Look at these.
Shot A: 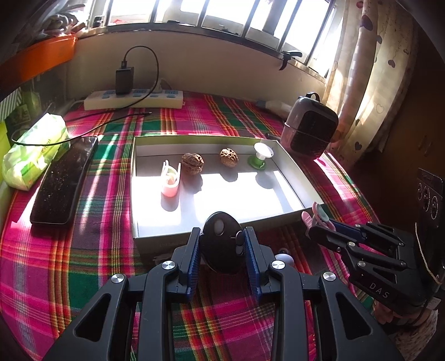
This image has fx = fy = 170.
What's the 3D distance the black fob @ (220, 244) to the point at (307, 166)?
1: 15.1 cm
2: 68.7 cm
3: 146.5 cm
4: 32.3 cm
4: 32.3 cm
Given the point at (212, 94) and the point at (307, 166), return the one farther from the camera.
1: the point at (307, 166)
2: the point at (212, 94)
2: the point at (212, 94)
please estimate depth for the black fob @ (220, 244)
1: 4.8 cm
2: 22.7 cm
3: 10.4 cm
3: 10.4 cm
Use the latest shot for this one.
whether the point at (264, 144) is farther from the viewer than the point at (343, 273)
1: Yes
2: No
1: Yes
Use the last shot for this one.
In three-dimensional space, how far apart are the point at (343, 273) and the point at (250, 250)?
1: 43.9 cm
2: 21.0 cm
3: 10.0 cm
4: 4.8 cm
2: 21.0 cm
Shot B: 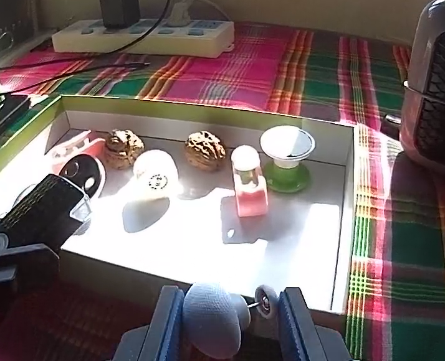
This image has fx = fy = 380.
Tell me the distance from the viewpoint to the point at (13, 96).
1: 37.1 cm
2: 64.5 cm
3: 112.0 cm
1: 37.1 cm
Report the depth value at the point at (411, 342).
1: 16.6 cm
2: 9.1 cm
1: 16.6 cm
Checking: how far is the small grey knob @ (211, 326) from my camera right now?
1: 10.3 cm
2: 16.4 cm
1: 10.3 cm
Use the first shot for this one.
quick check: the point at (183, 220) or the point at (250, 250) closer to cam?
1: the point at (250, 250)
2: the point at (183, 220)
1: the point at (250, 250)
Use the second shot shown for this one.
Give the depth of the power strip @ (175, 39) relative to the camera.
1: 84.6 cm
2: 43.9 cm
2: 43.9 cm
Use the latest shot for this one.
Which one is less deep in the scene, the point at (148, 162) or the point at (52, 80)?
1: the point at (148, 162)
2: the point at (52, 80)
1: the point at (148, 162)
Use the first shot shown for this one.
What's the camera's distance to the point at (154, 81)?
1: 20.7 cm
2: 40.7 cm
2: 40.7 cm
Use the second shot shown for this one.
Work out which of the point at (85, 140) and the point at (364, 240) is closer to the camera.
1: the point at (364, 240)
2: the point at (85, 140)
1: the point at (364, 240)
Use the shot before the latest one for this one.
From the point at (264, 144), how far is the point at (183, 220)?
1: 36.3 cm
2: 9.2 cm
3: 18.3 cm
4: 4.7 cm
3: 18.3 cm
